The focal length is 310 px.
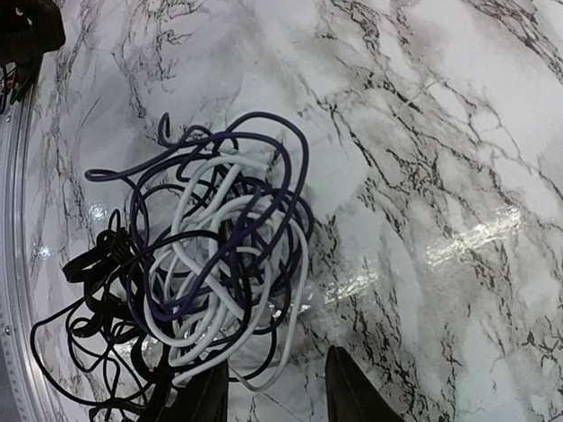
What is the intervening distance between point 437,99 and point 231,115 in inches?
3.70

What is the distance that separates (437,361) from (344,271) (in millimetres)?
50

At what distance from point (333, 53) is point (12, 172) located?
13.83 inches

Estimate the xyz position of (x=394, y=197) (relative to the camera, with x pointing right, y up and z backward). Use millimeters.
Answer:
(42, 5, -111)

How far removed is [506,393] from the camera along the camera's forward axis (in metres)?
0.081

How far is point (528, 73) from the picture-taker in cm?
9.4

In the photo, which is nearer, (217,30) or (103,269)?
(103,269)

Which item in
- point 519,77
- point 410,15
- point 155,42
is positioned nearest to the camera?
point 519,77

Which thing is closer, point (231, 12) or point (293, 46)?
point (293, 46)

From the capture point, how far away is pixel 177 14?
0.180 m

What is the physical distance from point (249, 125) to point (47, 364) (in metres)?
0.243

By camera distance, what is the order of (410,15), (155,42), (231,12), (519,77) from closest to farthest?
(519,77)
(410,15)
(231,12)
(155,42)

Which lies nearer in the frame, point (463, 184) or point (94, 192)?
point (463, 184)

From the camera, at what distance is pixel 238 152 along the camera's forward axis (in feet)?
0.445

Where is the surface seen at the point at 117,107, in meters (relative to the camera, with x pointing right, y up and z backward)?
(-0.112, 0.071, -0.183)

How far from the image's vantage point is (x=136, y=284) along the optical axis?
11.1 centimetres

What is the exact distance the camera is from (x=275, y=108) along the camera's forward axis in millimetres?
135

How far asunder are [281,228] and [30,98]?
0.380 metres

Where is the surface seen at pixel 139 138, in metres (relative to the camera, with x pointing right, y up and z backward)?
(-0.084, 0.043, -0.167)

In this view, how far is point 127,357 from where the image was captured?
144mm

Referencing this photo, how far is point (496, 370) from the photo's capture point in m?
0.085

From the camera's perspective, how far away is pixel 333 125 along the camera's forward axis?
0.124m

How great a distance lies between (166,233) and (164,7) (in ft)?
0.580
